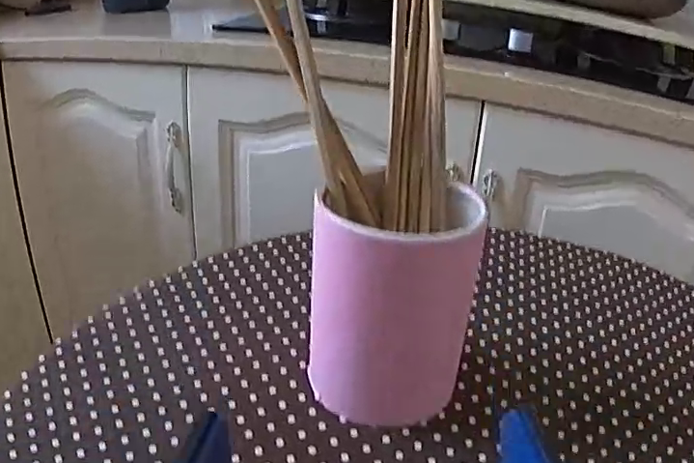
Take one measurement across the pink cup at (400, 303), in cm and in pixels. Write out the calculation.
Actual size ≈ 7.6 cm
Endpoints: (311, 300), (471, 306)
Apparent size = √((471 - 311)² + (306 - 300)²) = 160 px
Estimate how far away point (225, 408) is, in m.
0.30
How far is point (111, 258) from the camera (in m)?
0.99
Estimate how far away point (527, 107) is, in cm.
65.9
